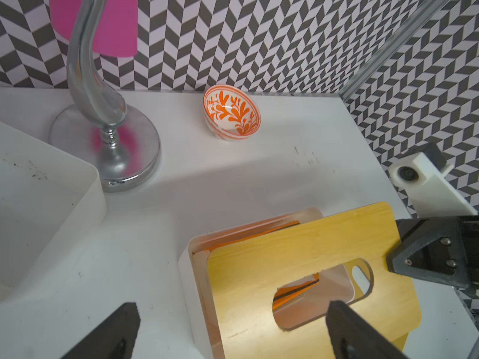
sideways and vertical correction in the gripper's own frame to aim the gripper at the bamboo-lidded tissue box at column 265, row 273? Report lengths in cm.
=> right 3.5cm, down 4.7cm
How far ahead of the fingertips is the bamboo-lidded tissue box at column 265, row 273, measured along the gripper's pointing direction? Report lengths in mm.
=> about 63mm
